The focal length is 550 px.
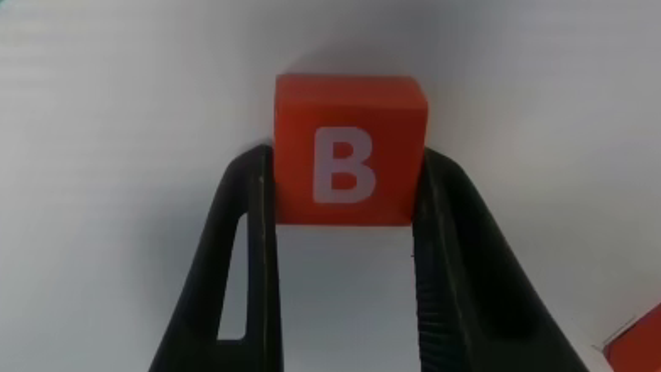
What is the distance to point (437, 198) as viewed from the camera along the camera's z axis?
4.10 inches

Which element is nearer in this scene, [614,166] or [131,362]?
[614,166]

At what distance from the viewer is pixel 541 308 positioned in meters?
0.086

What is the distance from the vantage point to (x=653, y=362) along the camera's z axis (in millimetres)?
155

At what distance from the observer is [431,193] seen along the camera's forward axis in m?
0.106

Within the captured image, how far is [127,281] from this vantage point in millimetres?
142

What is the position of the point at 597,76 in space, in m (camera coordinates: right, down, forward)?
(0.059, -0.024, 0.125)

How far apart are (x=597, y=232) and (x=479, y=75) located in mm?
57

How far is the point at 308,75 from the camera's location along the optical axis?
118mm

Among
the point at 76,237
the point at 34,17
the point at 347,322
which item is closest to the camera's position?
the point at 34,17

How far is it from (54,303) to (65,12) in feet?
0.262

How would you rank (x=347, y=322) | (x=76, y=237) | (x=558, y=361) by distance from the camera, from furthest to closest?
(x=347, y=322)
(x=76, y=237)
(x=558, y=361)

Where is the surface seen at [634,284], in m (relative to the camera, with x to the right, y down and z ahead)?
(0.084, 0.027, 0.157)

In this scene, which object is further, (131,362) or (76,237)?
(131,362)

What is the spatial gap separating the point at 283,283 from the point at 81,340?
0.062 metres

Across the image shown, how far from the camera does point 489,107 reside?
12.6cm

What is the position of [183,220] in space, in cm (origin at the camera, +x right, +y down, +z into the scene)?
(-3.7, 0.9, 13.4)

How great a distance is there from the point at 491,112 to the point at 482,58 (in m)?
0.013

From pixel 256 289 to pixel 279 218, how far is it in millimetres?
29

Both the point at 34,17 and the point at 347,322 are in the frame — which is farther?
the point at 347,322

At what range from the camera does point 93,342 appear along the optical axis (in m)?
0.152

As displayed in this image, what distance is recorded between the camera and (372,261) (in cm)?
14.6

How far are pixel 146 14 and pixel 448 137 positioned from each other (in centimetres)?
7.2
